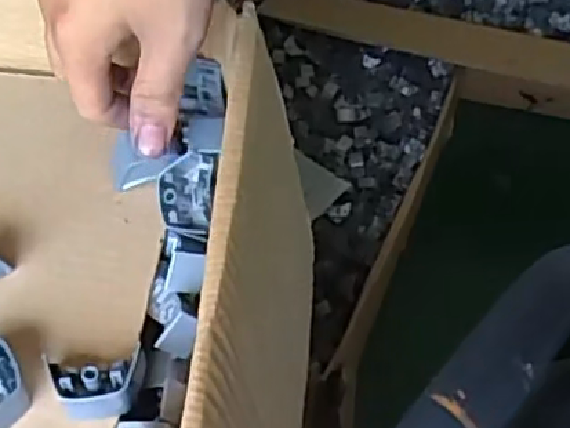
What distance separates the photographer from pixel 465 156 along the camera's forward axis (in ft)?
4.736

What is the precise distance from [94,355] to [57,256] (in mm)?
55

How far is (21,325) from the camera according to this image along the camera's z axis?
1.159 ft

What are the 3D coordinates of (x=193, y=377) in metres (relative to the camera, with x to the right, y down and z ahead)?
(-0.031, 0.055, 0.279)

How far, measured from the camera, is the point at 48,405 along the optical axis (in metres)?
0.330

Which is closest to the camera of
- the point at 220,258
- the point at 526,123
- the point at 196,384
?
the point at 196,384

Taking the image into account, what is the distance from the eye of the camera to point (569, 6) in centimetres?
156.5

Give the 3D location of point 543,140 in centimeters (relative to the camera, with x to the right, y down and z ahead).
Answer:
(46.2, -13.2, 150.6)

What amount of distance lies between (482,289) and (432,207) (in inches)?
6.09

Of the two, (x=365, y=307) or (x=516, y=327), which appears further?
(x=365, y=307)

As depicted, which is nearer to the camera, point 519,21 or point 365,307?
point 365,307

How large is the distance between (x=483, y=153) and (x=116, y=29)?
118.7 cm

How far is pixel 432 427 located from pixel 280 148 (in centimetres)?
17.5

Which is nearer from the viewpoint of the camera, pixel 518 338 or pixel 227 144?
pixel 227 144

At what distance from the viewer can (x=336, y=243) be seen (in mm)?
1133

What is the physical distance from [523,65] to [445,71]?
124 millimetres

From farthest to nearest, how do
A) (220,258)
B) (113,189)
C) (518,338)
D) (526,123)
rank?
(526,123), (518,338), (113,189), (220,258)

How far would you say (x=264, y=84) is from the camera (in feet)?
1.496

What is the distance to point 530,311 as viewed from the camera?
49.5 centimetres

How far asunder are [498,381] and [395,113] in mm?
819

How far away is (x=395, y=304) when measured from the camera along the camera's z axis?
1322 millimetres

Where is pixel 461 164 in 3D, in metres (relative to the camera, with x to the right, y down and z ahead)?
(0.302, -0.084, 1.434)

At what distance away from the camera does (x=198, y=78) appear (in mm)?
424
